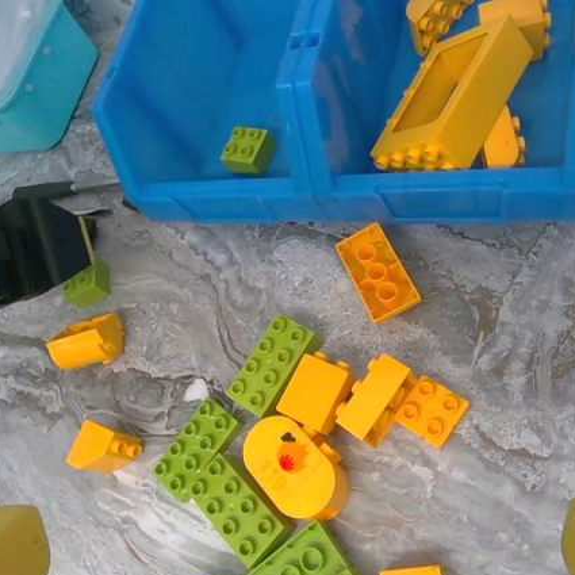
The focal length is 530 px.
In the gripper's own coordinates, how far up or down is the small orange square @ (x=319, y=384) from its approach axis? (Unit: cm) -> down: 9.2
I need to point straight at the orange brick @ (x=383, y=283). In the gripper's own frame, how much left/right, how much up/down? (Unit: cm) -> right: 5.2, down: 4.4
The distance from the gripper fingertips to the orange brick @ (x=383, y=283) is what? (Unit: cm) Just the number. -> 24.7
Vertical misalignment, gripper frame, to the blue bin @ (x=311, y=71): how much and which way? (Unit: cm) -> up: 7.5
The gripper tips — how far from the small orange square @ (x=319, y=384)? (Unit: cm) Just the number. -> 21.7
